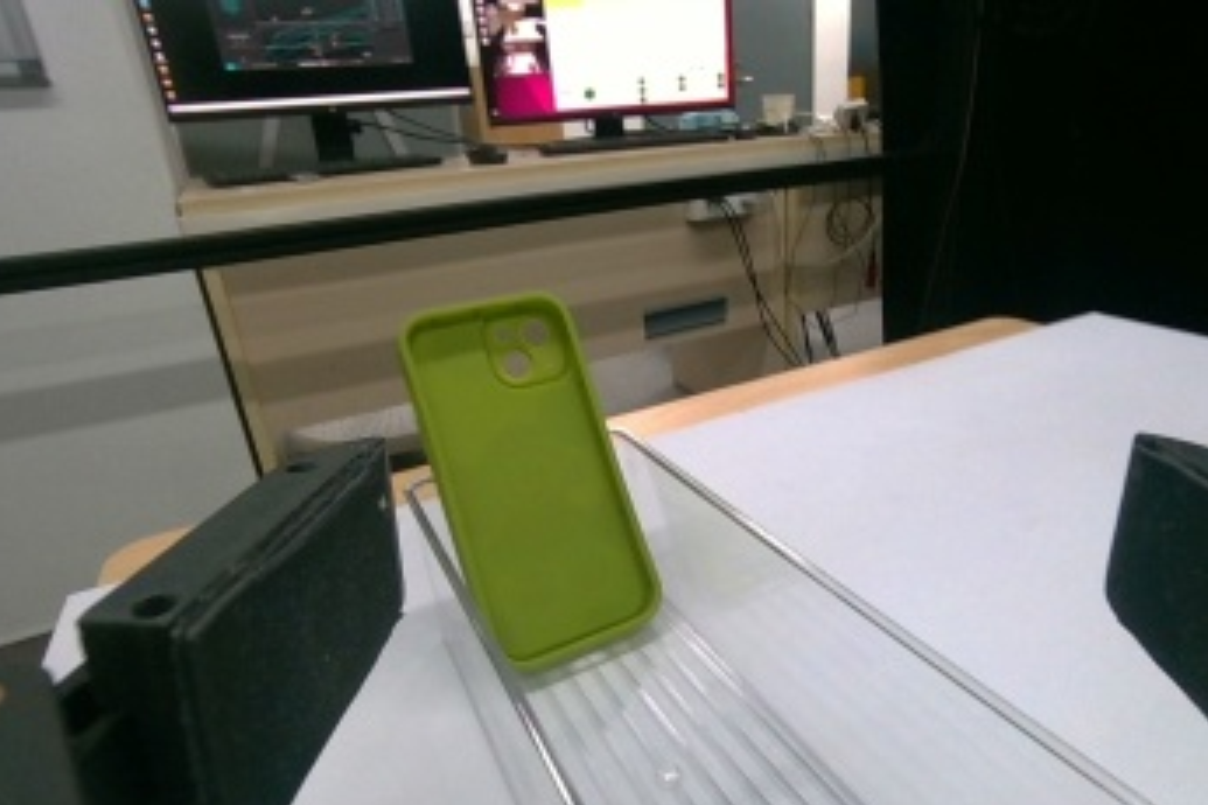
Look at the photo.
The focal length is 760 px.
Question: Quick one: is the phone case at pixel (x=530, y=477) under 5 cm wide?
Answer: no

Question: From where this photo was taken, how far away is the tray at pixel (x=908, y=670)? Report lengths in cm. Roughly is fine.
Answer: 20 cm

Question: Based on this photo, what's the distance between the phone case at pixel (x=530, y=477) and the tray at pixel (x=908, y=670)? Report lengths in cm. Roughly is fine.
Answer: 18 cm

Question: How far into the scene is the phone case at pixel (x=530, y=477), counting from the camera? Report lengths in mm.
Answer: 322 mm

